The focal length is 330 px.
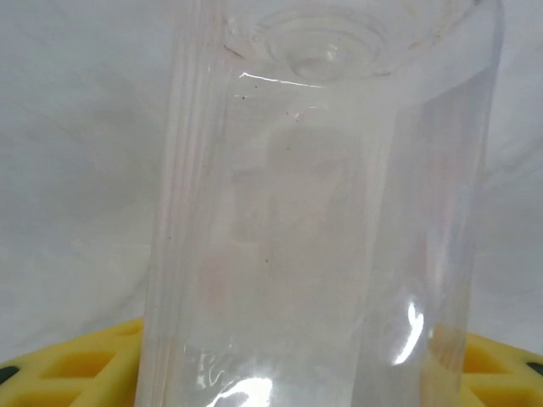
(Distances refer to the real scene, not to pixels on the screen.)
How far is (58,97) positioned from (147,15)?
0.081 metres

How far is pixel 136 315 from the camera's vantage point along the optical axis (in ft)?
0.640

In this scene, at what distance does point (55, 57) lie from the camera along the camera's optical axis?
0.697 ft

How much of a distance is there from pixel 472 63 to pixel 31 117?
32.1 centimetres

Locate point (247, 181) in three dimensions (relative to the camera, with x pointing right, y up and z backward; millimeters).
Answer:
(-13, 15, -223)

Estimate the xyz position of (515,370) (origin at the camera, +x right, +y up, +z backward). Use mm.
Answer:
(46, -31, -61)

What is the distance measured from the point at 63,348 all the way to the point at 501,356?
0.294 ft

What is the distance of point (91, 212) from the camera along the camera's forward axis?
0.200 metres

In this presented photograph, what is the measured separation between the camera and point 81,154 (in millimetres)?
205

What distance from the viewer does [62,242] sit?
0.196 metres

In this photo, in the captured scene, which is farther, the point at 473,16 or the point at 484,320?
the point at 473,16

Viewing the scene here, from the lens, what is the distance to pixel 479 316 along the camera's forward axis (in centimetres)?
22.4

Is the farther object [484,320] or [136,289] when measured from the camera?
[484,320]

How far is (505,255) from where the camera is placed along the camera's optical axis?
0.234 meters

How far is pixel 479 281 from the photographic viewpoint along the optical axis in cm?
22.8

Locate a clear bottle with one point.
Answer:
(322, 220)

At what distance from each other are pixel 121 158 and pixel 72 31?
3.67 inches

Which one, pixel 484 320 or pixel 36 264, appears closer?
pixel 36 264
